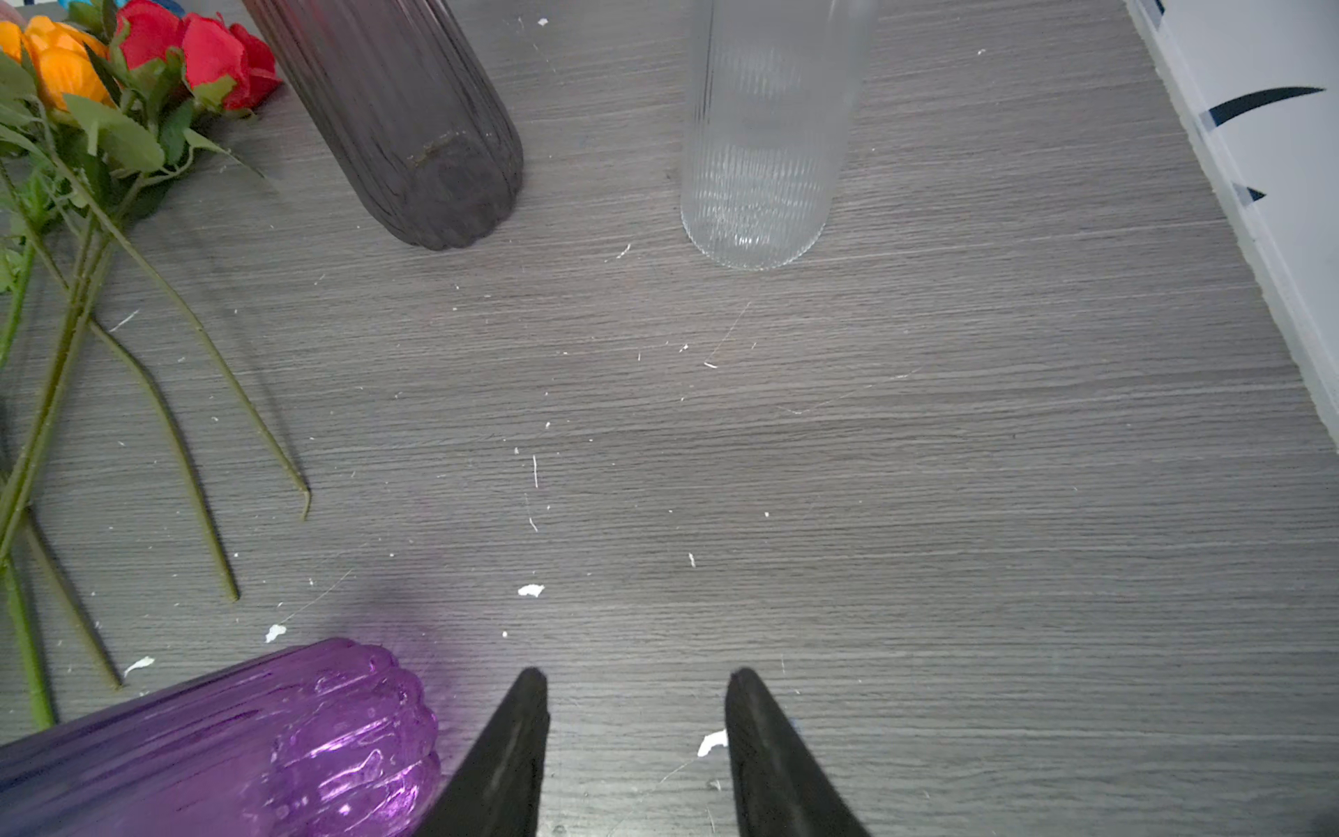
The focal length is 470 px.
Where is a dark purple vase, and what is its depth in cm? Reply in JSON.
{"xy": [379, 62], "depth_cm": 20.8}
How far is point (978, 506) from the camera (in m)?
0.22
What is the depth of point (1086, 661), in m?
0.20
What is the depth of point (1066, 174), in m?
0.27
